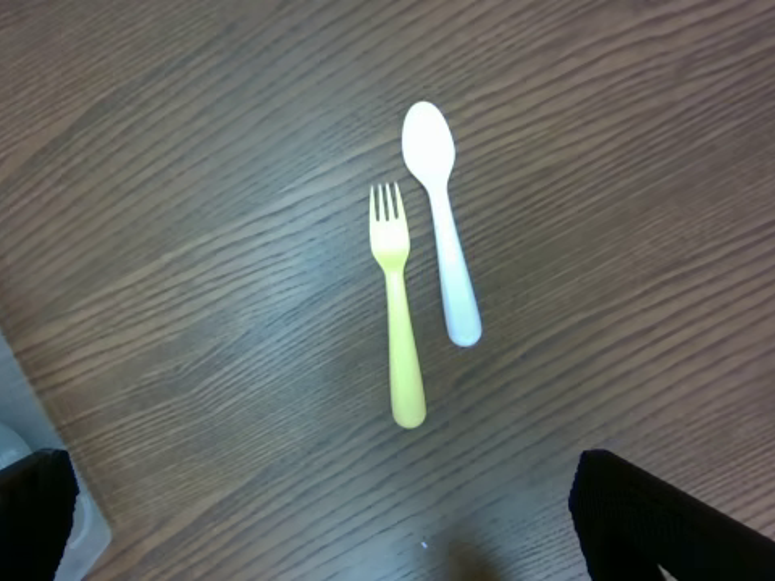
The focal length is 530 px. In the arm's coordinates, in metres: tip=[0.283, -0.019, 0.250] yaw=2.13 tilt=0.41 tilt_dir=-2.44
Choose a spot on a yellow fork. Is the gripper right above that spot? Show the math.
Yellow fork: at (389, 231)
Going straight down, the gripper lands at: (341, 332)
Gap right in the image ≈ 0.032 m
Gap up in the image ≈ 0.068 m
Image right, in the arm's axes = (cos(yaw), sin(yaw)) = (cos(2.13), sin(2.13)) = (-0.531, 0.848)
Image up, in the arm's axes = (-sin(yaw), cos(yaw)) = (-0.848, -0.531)
Move = gap right · image right + gap up · image up = 0.032 · (-0.531, 0.848) + 0.068 · (-0.848, -0.531) = (-0.075, -0.009) m
Goal = tip + move = (0.283, -0.019) + (-0.075, -0.009) = (0.208, -0.028) m
Distance to move = √((-0.075)² + (-0.009)²) = 0.076 m
Lined up (within 0.02 m)? 0.076 ≥ 0.02, so no
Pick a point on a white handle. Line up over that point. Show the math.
White handle: at (457, 291)
Going straight down, the gripper lands at: (341, 332)
Gap right in the image ≈ 0.076 m
Gap up in the image ≈ 0.029 m
Image right, in the arm's axes = (cos(yaw), sin(yaw)) = (cos(2.13), sin(2.13)) = (-0.531, 0.848)
Image up, in the arm's axes = (-sin(yaw), cos(yaw)) = (-0.848, -0.531)
Move = gap right · image right + gap up · image up = 0.076 · (-0.531, 0.848) + 0.029 · (-0.848, -0.531) = (-0.065, 0.049) m
Goal = tip + move = (0.283, -0.019) + (-0.065, 0.049) = (0.218, 0.030) m
Distance to move = √((-0.065)² + 0.049²) = 0.081 m
Lined up before the move (within 0.02 m)? 0.081 ≥ 0.02, so no
